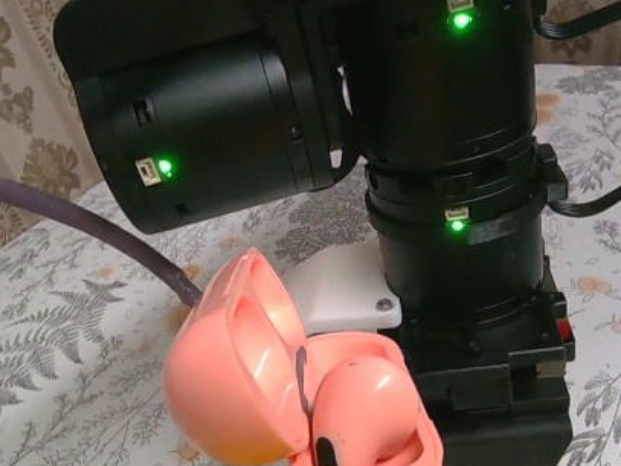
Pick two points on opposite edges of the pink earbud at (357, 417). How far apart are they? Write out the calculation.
True size ≈ 1.5 cm
Edge pixels: (312, 417), (418, 417)
Size in pixels = 418 - 312 = 106 px
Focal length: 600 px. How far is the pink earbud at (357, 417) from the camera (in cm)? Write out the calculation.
Depth = focal length * true size / size in pixels = 600 * 1.5 / 106 = 8.5 cm
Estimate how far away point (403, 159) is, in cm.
17.6
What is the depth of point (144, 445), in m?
0.342
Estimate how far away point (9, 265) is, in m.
0.535
